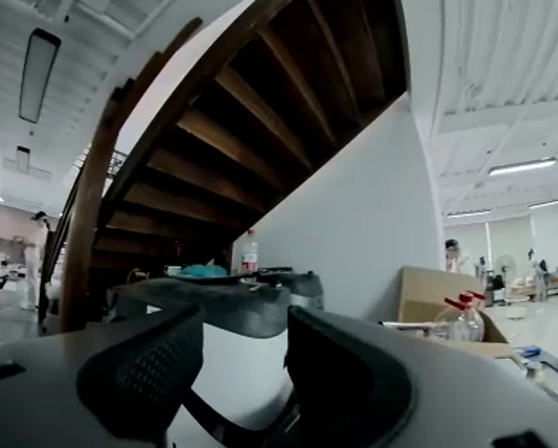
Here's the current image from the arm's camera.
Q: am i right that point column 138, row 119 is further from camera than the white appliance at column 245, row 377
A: Yep.
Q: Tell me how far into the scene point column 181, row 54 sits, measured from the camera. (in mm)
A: 880
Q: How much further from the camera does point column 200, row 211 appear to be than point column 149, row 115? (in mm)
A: 416
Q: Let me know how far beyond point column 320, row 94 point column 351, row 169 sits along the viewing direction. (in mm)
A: 405
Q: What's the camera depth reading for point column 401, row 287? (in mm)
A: 1371
